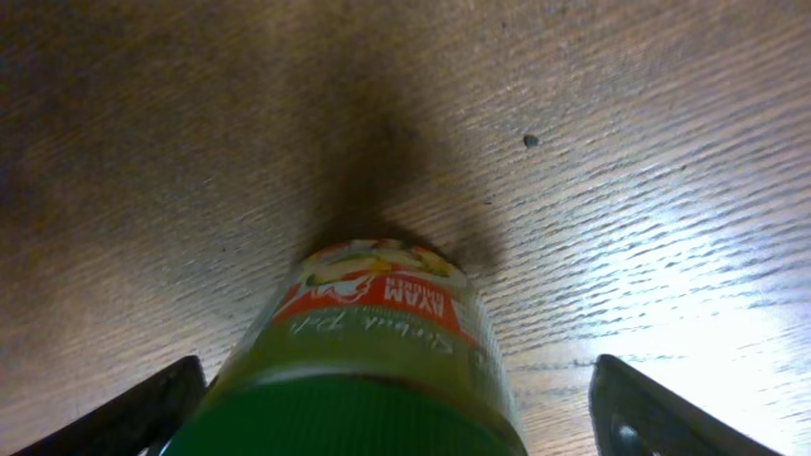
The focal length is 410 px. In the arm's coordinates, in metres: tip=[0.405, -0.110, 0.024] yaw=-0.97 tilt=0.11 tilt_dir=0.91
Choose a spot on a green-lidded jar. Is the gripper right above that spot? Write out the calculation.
Green-lidded jar: pixel (361, 374)
Where the gripper would land: (405, 306)
Offset right in the picture ≈ -0.005 m
Offset up in the picture ≈ 0.021 m (as if seen from straight overhead; perspective puts the point's pixel below the landing spot)
Picture right, in the arm's axes = (cos(yaw), sin(yaw)) = (cos(-0.97), sin(-0.97)) = (0.565, -0.825)
Picture up, in the arm's axes = (-sin(yaw), cos(yaw)) = (0.825, 0.565)
Move = offset right × picture right + offset up × picture up = -0.005 × (0.565, -0.825) + 0.021 × (0.825, 0.565) = (0.015, 0.016) m
New position = tip + move = (0.405, -0.110) + (0.015, 0.016) = (0.420, -0.094) m
Length of the move = √(0.015² + 0.016²) = 0.022 m
Lined up (within 0.02 m)? 0.022 ≥ 0.02, so no
